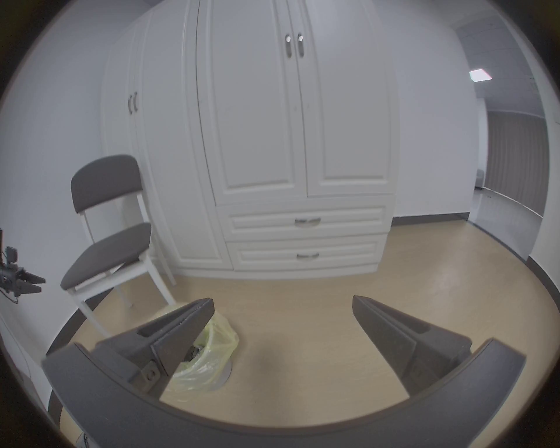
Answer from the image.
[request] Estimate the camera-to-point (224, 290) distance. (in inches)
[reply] 29.8 inches
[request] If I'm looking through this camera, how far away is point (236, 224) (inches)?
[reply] 26.4 inches
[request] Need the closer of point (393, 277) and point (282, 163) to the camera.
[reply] Point (282, 163)
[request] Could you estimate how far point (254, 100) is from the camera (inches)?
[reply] 17.9 inches
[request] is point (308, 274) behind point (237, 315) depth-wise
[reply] Yes
